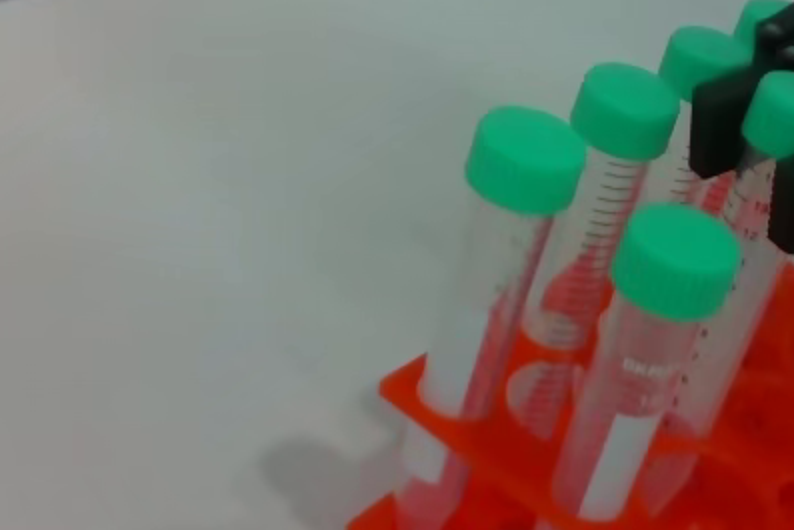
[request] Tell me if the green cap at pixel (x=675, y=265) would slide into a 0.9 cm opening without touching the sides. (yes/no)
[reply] No
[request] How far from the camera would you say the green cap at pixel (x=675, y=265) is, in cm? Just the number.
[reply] 20.0
